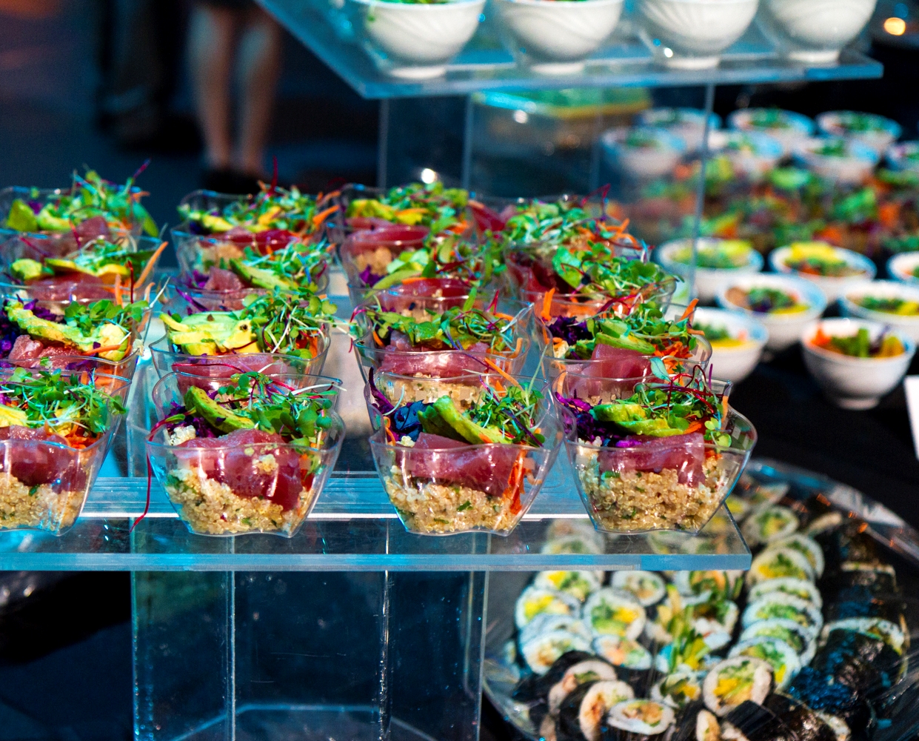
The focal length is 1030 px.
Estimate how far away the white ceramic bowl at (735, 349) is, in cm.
291.4
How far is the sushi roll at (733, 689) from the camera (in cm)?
185.7
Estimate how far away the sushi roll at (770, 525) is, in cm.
223.4
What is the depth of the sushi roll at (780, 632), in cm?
196.9
